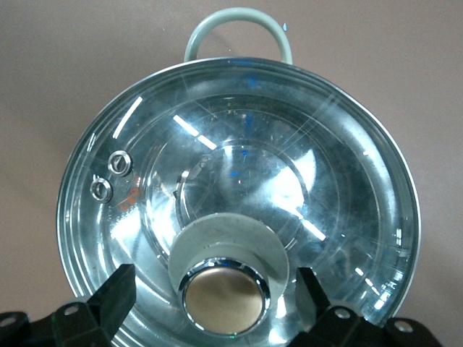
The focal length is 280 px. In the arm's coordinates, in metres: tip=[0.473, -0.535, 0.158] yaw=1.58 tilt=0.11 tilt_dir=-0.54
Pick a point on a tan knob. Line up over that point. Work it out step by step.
Tan knob: pixel (222, 295)
Where the gripper would land: (216, 282)
Error right in the picture ≈ 0.007 m
Error up in the picture ≈ 0.011 m (measured parallel to the ground, though from here the point appears below the landing spot)
Picture right, in the arm's axes = (cos(yaw), sin(yaw)) = (cos(1.58), sin(1.58)) = (-0.009, 1.000)
Picture up, in the arm's axes = (-sin(yaw), cos(yaw)) = (-1.000, -0.009)
Move = error right × picture right + error up × picture up = 0.007 × (-0.009, 1.000) + 0.011 × (-1.000, -0.009) = (-0.011, 0.007) m
Target = tip + move = (0.473, -0.535) + (-0.011, 0.007) = (0.462, -0.528) m
Distance to move = √((-0.011)² + 0.007²) = 0.013 m
Lined up before the move (within 0.02 m)? 0.013 < 0.02, so yes
